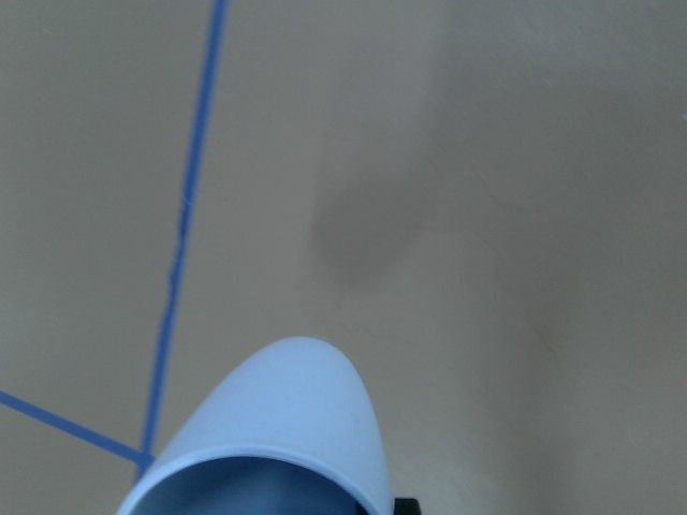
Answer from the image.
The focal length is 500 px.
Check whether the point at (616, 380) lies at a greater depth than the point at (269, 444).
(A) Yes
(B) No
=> A
